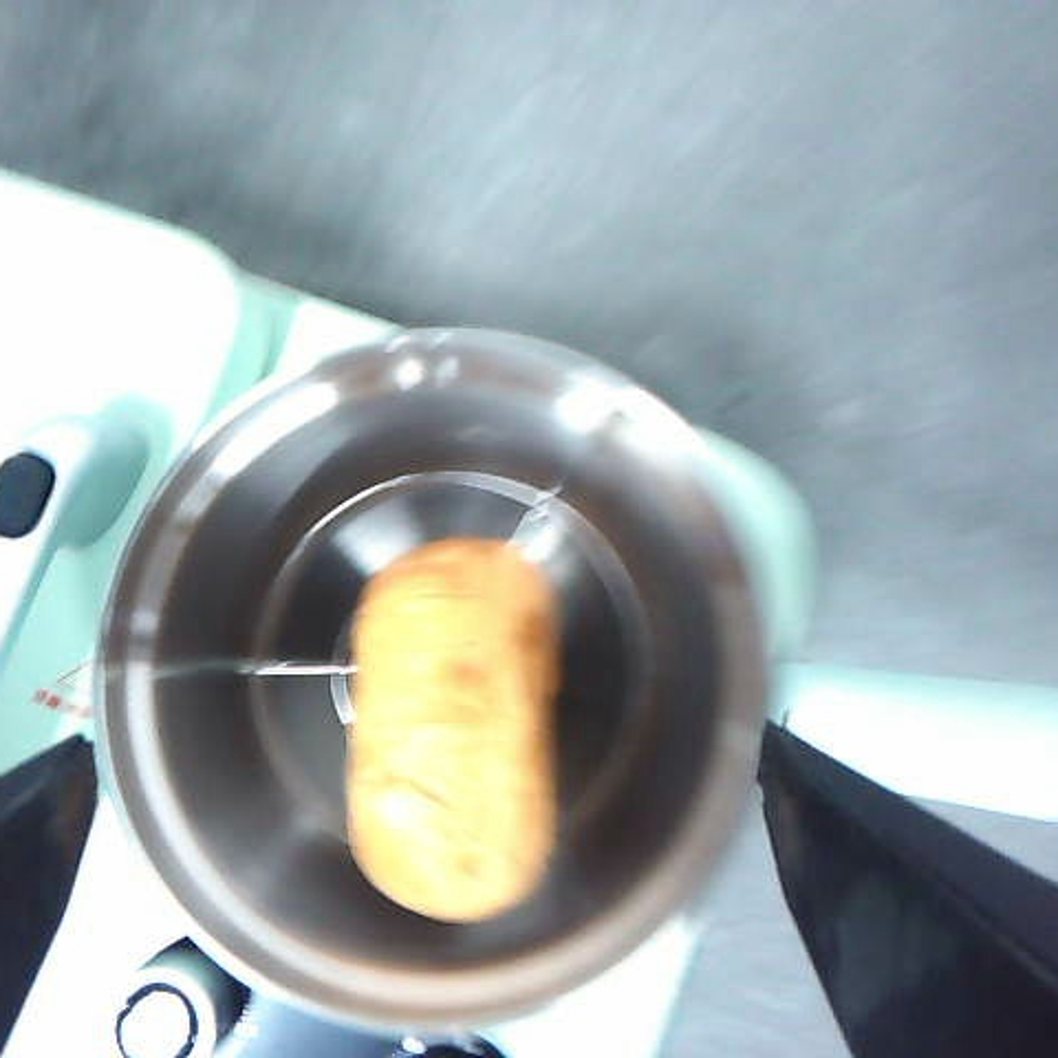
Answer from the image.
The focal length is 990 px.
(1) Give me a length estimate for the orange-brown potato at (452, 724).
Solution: 0.085 meters
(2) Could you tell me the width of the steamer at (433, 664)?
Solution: 0.145 meters
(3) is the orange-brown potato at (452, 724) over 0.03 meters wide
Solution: yes
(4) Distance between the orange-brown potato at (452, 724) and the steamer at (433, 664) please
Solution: 0.014 meters
